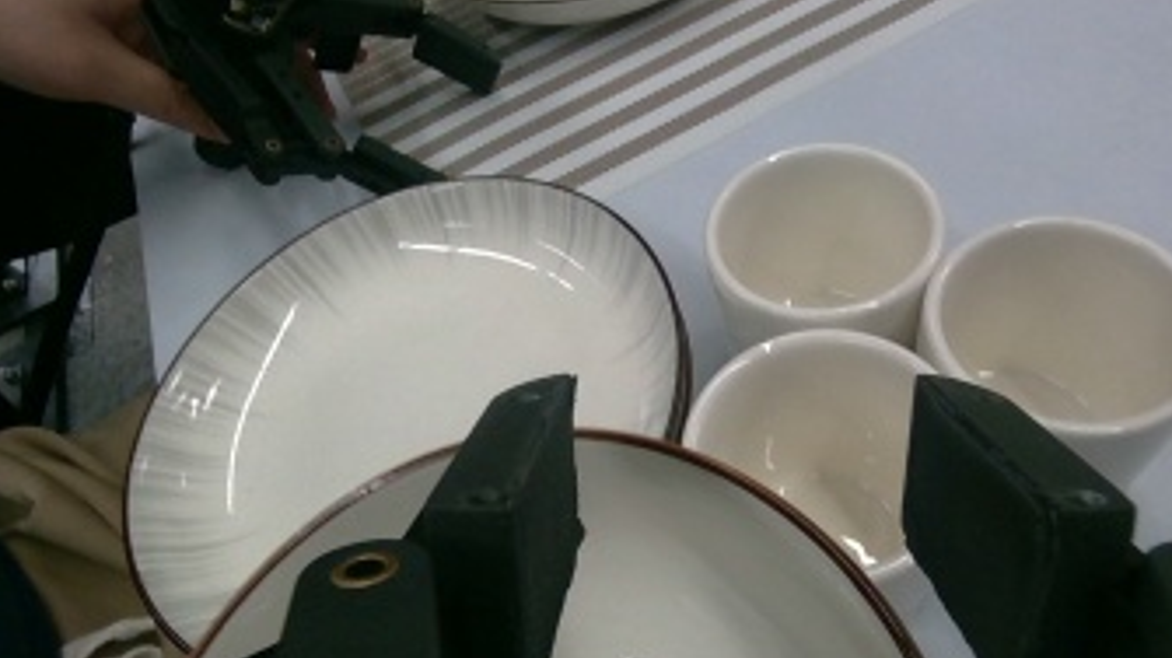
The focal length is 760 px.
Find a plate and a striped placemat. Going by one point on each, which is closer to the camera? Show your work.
Plate: at (477, 285), depth ~ 28.6 cm
Striped placemat: at (624, 89), depth ~ 35.8 cm
Comparison: 28.6 < 35.8
Answer: plate
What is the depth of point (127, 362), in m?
1.27
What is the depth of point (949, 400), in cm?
9.3
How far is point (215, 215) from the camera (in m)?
0.36
